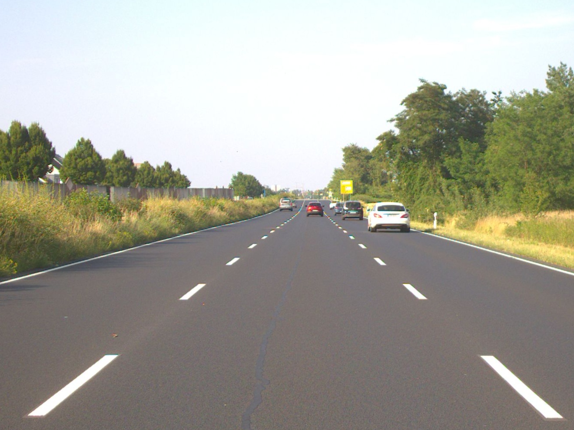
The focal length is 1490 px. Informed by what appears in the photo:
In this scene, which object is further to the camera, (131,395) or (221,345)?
(221,345)

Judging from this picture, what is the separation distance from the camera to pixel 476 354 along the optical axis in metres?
14.6

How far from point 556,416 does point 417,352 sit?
165 inches

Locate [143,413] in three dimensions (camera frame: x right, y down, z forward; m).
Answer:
(-1.00, 1.38, 10.46)

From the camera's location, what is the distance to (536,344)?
15.5 metres

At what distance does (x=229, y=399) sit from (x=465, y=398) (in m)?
1.81

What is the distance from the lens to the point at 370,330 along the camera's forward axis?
54.9 feet

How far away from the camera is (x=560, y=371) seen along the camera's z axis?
516 inches

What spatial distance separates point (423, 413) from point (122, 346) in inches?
205

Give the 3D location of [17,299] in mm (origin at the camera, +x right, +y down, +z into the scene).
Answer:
(-3989, 1239, 22178)

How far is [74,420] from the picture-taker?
10300mm

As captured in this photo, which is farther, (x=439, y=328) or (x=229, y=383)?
(x=439, y=328)

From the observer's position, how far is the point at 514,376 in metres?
12.8

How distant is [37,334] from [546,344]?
218 inches

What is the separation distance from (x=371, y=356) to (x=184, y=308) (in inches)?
253

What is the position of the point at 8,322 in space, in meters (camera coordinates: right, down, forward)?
(-3.40, 1.30, 18.28)

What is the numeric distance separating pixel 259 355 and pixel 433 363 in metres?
1.78

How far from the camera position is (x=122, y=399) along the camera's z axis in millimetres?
11335

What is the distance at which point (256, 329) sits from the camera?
17248 mm

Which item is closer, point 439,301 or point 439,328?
point 439,328

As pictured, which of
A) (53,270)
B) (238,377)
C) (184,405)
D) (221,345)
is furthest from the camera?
(53,270)

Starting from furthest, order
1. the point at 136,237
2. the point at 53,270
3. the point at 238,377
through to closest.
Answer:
the point at 136,237
the point at 53,270
the point at 238,377

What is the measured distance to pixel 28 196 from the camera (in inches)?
1354
